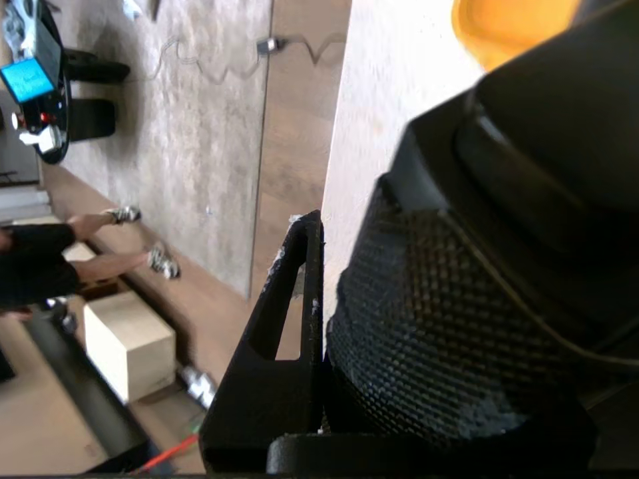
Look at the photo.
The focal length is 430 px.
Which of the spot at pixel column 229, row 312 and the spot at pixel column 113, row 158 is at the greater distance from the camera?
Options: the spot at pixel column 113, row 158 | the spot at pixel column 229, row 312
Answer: the spot at pixel column 113, row 158
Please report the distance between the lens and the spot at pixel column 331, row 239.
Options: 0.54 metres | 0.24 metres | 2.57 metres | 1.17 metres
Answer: 0.54 metres
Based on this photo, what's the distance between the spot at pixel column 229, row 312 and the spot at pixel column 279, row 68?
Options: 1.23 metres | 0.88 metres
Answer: 1.23 metres
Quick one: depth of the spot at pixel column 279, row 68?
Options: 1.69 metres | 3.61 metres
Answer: 1.69 metres
